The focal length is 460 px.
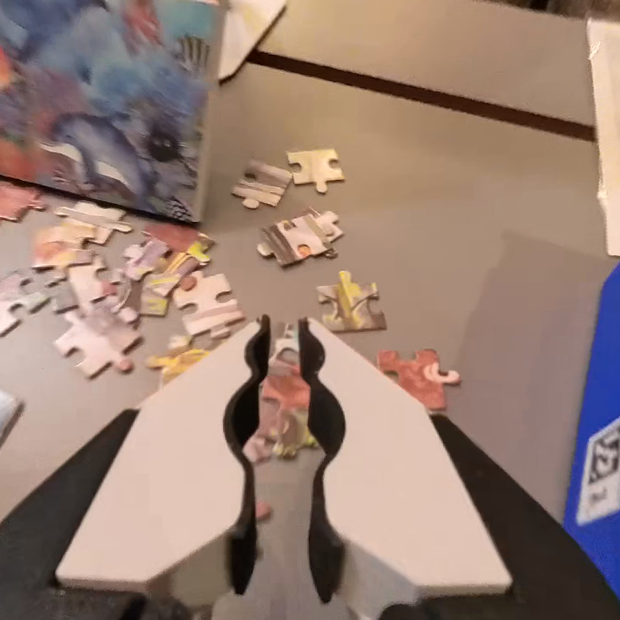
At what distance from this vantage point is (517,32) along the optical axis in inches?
17.58

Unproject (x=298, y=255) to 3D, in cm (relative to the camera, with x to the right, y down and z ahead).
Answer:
(-0.8, -2.8, 27.7)

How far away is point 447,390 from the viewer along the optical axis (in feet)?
0.771

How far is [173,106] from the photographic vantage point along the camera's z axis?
26.8cm

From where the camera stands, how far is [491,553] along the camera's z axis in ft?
0.213

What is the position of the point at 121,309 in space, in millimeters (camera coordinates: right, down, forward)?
(-104, 3, 249)

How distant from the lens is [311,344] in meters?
0.122

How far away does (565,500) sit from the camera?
0.206 meters

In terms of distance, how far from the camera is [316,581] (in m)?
0.173

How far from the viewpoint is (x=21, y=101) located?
0.283 m

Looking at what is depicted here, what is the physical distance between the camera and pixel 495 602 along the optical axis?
0.059 meters
